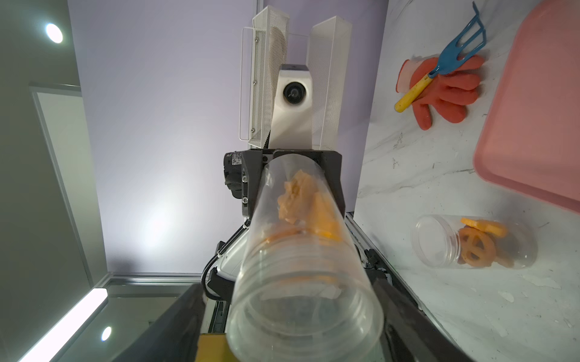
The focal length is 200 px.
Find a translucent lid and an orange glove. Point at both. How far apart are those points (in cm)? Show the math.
Translucent lid: at (433, 238), depth: about 26.4 cm
Orange glove: at (450, 92), depth: about 36.5 cm
Gap across the image: about 23.9 cm
Depth gap = 36.5 - 26.4 = 10.1 cm
Distance = sqrt(gap across the image^2 + depth gap^2) = sqrt(23.9^2 + 10.1^2) = 25.9 cm
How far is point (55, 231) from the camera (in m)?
0.90
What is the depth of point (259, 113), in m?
0.67
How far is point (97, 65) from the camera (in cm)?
61.7
